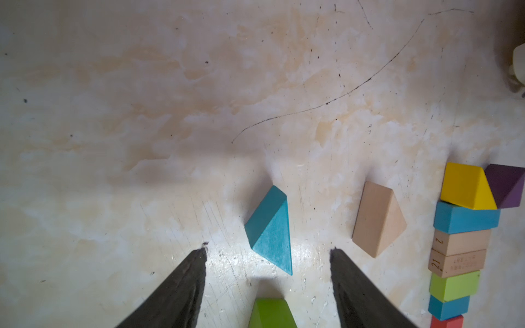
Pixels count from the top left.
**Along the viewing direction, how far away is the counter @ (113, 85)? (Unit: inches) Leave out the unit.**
4.4

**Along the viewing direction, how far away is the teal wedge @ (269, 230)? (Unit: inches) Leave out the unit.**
4.8

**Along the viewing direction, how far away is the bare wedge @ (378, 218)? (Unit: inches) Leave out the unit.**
6.3

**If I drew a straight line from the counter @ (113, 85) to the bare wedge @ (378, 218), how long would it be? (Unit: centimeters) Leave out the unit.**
21.7

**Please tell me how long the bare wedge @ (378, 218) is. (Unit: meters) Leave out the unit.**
0.058

